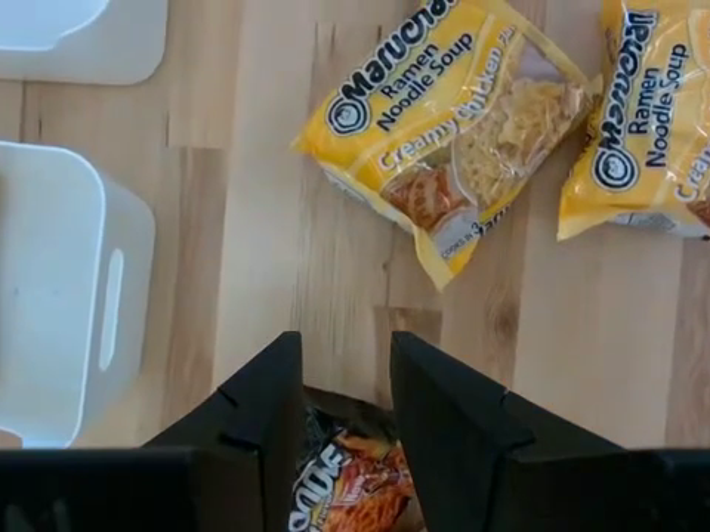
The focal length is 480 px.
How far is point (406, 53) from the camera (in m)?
0.248
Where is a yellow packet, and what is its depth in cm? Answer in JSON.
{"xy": [429, 138], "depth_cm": 24.2}
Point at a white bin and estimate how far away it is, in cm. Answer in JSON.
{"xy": [61, 309], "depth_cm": 28.6}
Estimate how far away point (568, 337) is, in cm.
27.2
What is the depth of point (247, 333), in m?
0.283
